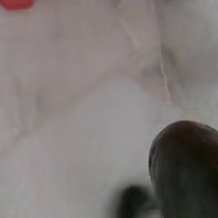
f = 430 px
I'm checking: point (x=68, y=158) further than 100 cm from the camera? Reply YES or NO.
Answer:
NO.
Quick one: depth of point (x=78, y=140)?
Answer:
About 64.2 cm.
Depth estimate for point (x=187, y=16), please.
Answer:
About 68.8 cm.
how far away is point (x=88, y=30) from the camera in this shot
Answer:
About 66.1 cm.
